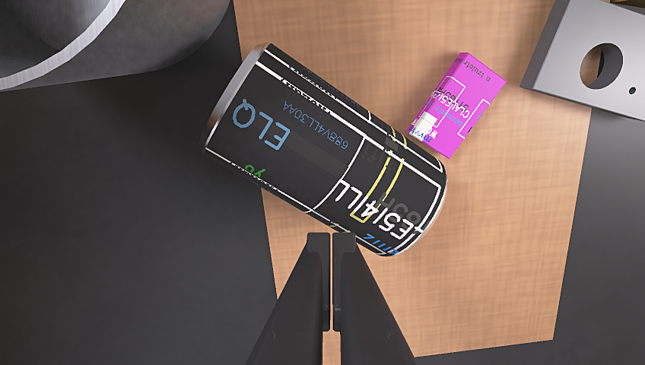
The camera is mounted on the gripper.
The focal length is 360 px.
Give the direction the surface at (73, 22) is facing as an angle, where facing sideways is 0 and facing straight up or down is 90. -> 90 degrees
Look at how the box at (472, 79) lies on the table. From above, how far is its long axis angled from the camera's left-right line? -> 58 degrees
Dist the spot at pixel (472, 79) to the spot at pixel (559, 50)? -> 0.052 m
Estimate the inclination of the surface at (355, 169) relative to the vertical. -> 77 degrees
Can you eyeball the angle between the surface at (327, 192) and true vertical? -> 73 degrees
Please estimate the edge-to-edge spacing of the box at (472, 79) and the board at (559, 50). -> 0.016 m
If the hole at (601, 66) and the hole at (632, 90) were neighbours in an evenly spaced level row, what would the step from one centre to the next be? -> 0.028 m
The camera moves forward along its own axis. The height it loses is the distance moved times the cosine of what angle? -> 20 degrees
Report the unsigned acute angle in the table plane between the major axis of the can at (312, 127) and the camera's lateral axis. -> 34 degrees
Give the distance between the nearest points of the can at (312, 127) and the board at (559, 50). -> 0.073 m
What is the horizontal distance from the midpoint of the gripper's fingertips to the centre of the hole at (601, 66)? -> 0.181 m
